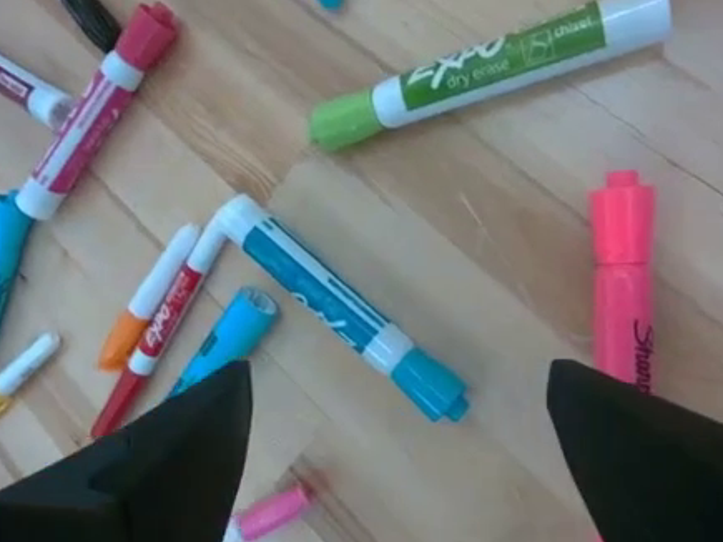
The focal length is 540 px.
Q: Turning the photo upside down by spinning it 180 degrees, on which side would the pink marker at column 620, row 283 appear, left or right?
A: left
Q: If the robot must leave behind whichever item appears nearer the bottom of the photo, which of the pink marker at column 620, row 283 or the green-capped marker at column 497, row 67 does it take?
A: the green-capped marker
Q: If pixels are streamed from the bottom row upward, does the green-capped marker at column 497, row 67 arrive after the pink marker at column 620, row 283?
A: yes
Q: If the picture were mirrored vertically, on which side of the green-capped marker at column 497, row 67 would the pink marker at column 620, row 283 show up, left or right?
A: right
